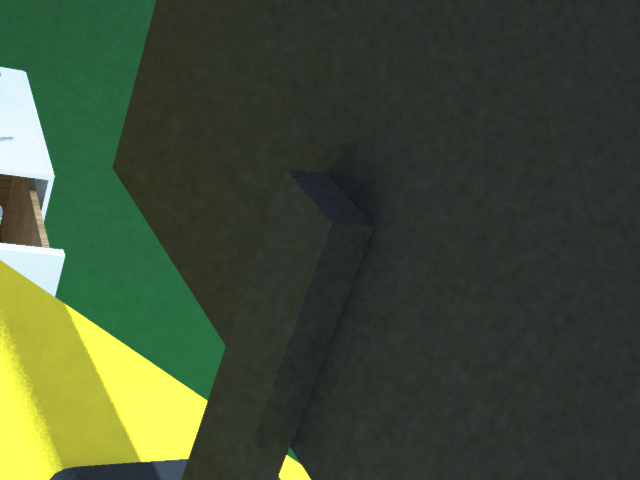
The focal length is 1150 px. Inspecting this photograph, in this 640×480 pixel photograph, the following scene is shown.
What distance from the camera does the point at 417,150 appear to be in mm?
547

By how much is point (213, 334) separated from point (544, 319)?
7.574 feet

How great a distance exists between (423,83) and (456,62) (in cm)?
2.5

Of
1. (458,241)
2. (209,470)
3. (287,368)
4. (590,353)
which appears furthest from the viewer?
(209,470)

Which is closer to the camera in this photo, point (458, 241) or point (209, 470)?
point (458, 241)

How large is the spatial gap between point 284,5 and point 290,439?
0.806ft

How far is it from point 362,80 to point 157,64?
0.261 m

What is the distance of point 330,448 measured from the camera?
60.2 cm

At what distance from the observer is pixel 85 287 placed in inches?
108.17

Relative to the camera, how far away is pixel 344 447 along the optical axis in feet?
1.938

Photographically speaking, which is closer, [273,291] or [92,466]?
[273,291]

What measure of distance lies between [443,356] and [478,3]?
16.0 centimetres

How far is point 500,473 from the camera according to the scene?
48.9cm

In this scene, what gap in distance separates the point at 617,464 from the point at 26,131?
3.676ft

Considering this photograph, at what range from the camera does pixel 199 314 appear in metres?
2.803

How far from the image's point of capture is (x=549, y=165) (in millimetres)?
471

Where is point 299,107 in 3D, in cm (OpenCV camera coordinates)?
(-1.1, -7.4, 64.1)

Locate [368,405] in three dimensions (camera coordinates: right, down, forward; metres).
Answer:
(0.024, 0.083, 0.574)

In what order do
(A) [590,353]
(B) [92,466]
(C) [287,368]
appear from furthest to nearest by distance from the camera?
(B) [92,466] → (C) [287,368] → (A) [590,353]

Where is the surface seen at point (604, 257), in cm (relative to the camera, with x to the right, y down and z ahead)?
(11.0, 0.7, 44.3)

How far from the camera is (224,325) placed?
2.322 feet

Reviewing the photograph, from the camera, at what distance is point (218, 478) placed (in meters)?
0.650
